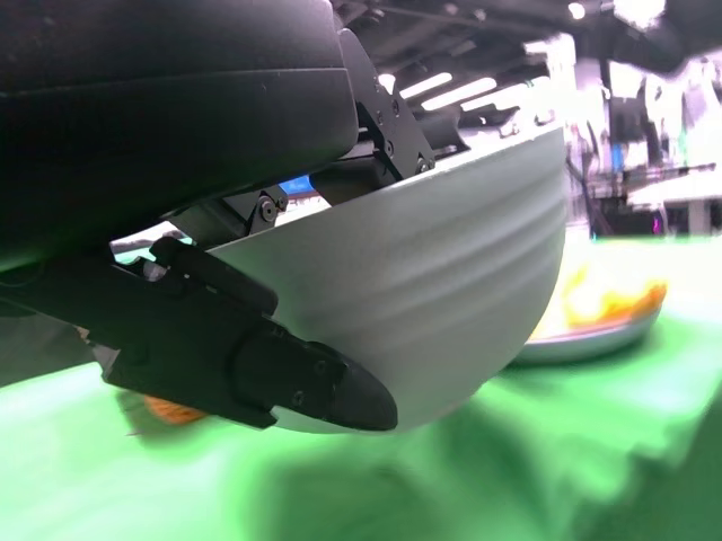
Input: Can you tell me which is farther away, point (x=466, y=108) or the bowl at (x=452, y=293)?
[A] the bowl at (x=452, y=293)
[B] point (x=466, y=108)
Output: [B] point (x=466, y=108)
